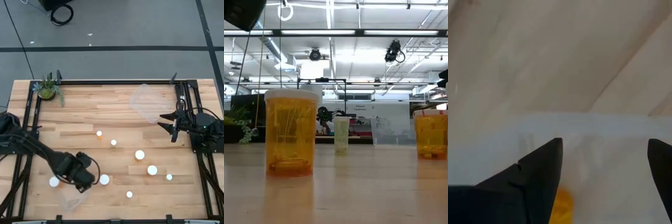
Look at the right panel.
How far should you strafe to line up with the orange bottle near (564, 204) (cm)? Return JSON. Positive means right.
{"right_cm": -3.5}

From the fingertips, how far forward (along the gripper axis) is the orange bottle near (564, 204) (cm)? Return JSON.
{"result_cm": 6.3}

